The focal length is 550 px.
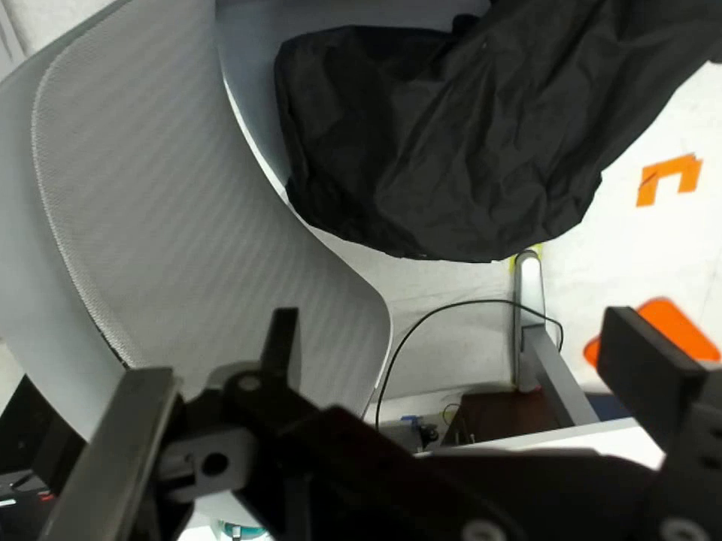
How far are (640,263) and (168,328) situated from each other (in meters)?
1.437

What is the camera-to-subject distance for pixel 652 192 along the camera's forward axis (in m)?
1.407

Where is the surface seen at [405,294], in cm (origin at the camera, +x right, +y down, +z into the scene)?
(12.3, 6.7, 152.2)

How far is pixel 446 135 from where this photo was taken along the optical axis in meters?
0.583

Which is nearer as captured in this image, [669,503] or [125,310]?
[669,503]

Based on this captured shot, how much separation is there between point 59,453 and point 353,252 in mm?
833

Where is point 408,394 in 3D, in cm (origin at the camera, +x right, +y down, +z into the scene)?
(14.9, 38.8, 172.9)

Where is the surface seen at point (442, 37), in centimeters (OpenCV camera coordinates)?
(8.4, -24.1, 57.1)

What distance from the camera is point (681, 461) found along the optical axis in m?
0.082

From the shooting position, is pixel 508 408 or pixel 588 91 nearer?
pixel 588 91

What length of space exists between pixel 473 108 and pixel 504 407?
4.294ft

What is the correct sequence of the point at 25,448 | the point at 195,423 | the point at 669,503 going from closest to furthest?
1. the point at 669,503
2. the point at 195,423
3. the point at 25,448

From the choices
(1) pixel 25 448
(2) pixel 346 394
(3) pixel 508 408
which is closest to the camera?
(2) pixel 346 394

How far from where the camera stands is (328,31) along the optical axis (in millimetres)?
603

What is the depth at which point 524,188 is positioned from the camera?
0.624 meters

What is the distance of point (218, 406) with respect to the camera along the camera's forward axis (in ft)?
0.375

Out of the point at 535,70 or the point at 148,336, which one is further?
the point at 535,70

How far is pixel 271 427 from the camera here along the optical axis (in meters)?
0.098

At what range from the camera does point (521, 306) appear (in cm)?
152.4

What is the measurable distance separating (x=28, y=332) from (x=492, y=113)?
45.4 cm

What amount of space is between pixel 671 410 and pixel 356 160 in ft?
1.730

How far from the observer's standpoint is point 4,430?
49.61 inches

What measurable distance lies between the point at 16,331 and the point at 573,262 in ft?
4.635
